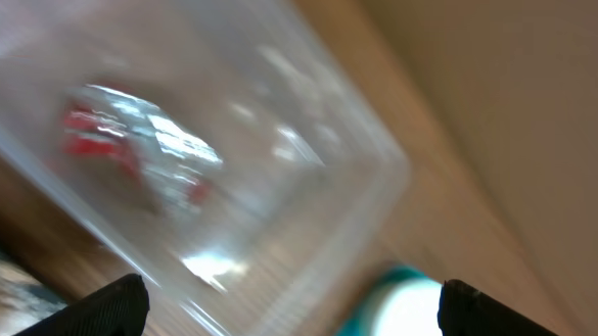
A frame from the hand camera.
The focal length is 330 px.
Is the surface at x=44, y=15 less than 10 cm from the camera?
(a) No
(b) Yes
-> (a)
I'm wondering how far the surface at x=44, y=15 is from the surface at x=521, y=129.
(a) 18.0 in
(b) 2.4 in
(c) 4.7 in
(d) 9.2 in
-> (a)
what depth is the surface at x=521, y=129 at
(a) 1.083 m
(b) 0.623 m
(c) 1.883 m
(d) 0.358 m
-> (d)
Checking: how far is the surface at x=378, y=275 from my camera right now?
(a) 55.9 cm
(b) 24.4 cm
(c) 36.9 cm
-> (c)
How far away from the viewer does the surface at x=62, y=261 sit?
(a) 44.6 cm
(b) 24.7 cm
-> (b)
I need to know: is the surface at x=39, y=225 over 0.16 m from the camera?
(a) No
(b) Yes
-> (b)
